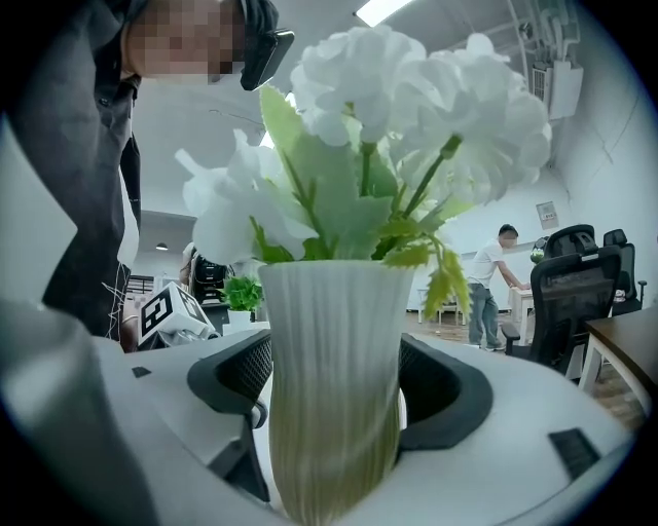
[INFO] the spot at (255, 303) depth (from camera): 59.3 centimeters
